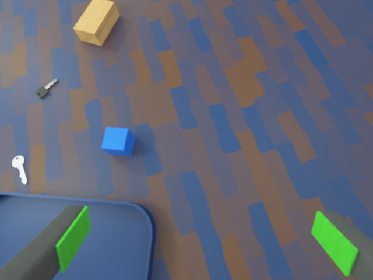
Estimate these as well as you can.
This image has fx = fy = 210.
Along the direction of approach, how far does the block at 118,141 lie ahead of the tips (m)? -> It's 0.20 meters.
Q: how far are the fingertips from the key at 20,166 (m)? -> Approximately 0.36 meters.
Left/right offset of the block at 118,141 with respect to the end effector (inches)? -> From here, 4 inches to the left.
